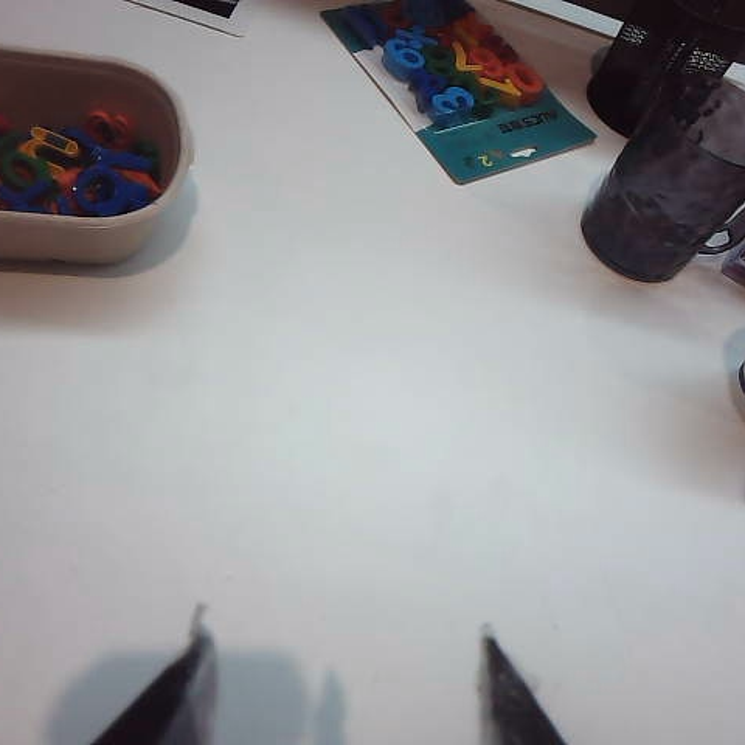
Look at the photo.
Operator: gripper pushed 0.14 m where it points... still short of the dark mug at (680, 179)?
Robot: Yes.
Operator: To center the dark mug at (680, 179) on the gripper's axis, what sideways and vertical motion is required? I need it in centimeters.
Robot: right by 14.9, down by 3.1
